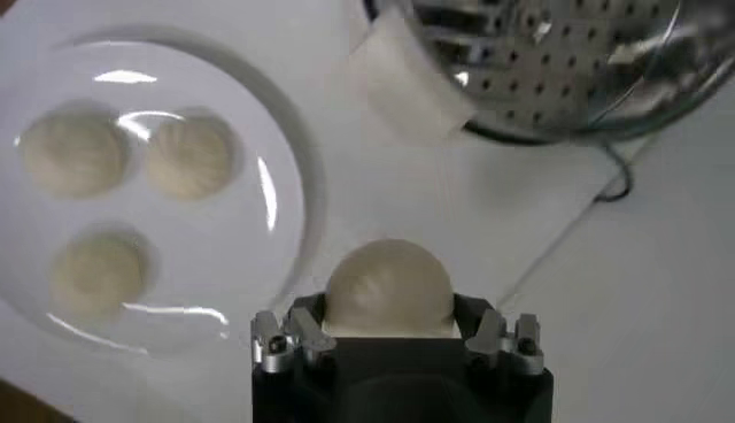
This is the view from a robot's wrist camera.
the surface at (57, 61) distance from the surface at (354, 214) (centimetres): 32.0
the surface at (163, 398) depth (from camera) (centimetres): 44.5
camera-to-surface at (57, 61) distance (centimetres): 34.9
